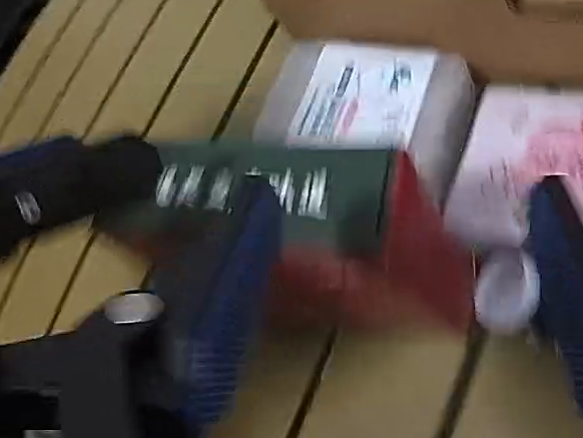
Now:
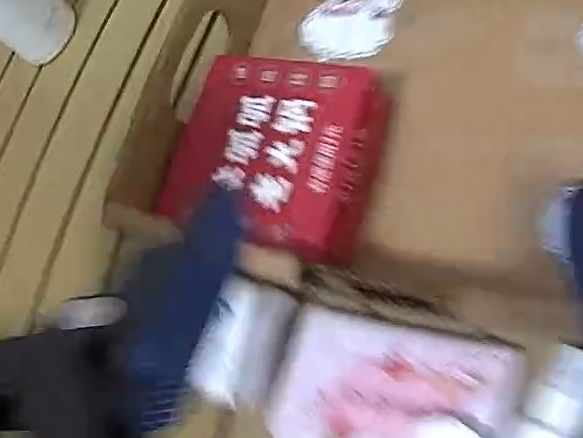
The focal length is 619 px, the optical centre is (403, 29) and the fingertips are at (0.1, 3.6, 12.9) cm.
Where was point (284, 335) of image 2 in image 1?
[468, 112]
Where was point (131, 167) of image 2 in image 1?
out of view
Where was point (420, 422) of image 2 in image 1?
out of view
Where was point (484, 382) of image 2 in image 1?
out of view
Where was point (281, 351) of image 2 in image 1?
[467, 126]
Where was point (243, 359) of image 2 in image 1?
[430, 132]
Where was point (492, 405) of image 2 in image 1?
out of view
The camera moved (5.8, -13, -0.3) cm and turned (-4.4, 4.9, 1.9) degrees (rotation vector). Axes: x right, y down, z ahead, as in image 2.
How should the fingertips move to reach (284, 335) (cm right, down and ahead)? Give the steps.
Same point in image 1: (468, 112)
Lens distortion: too large to triangulate
Depth by eye ≈ 26.3 cm
Right of the camera ≈ -5.6 cm
Down from the camera ≈ 14.5 cm
From the fingertips = (right, down, depth) − fingertips = (-5.6, 14.5, 26.3) − (0.1, 3.6, 12.9) = (-5.7, 10.9, 13.4) cm
Between the fingers? no
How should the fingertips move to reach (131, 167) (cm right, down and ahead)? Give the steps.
Same point in image 1: out of view, so can't triangulate
Depth by eye ≈ 29.3 cm
Right of the camera ≈ -14.1 cm
Down from the camera ≈ 7.2 cm
From the fingertips = (right, down, depth) − fingertips = (-14.1, 7.2, 29.3) − (0.1, 3.6, 12.9) = (-14.2, 3.6, 16.4) cm
Between the fingers? no
